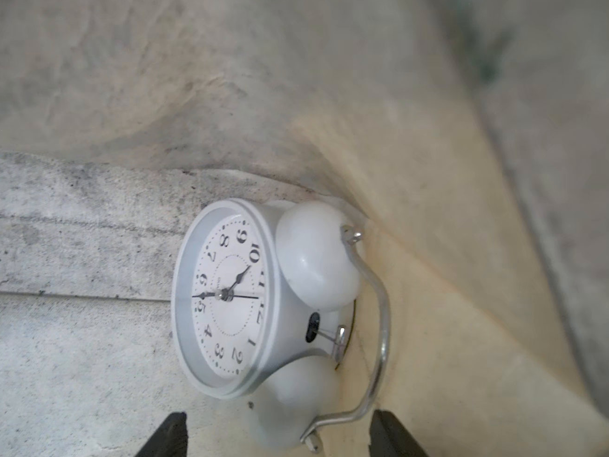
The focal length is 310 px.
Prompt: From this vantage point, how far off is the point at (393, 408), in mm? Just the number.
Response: 126

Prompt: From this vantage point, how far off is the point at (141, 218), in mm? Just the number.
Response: 207

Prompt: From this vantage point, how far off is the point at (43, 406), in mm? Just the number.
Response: 172

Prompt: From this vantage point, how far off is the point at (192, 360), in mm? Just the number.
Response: 185

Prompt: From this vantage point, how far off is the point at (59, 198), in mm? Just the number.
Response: 182

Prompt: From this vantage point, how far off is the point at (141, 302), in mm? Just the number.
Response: 215

